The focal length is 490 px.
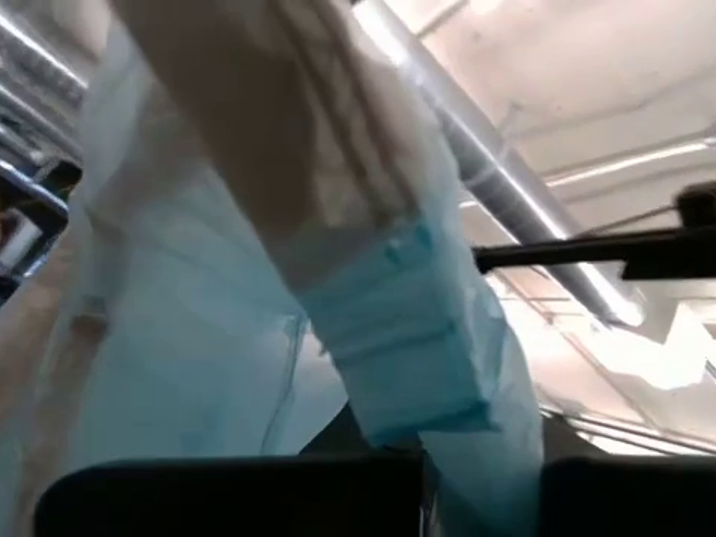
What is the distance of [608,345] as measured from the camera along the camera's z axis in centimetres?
290.0

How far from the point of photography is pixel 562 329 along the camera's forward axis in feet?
12.674

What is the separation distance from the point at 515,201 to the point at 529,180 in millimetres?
124

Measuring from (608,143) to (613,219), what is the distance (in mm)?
500

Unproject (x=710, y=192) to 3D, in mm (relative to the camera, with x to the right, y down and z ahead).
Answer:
(418, -90, 558)

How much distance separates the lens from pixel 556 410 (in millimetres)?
4683

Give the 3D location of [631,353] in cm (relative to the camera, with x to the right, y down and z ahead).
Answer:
(161.4, 50.1, 279.4)

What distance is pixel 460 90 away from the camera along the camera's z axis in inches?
85.17

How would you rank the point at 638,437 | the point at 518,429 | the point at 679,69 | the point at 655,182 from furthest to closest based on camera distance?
the point at 638,437, the point at 655,182, the point at 679,69, the point at 518,429

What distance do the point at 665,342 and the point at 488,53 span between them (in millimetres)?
1800

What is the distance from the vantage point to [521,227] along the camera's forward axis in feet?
7.846

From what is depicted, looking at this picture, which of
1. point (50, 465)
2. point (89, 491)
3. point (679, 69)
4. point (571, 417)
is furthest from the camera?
point (571, 417)

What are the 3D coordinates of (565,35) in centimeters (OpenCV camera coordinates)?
(85.2, -95.8, 196.4)

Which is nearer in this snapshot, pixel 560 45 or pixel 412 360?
pixel 412 360

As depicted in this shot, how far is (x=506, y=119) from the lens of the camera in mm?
2461

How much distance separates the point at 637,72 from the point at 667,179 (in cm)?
57.5

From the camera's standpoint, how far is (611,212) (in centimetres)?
254.2

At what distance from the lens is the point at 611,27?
6.044ft

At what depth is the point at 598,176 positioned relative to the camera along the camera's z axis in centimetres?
242.2

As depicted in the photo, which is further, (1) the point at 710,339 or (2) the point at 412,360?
(1) the point at 710,339

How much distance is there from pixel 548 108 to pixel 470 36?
498mm

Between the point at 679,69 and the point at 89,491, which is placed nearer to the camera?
the point at 89,491

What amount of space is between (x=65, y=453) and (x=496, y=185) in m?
2.315
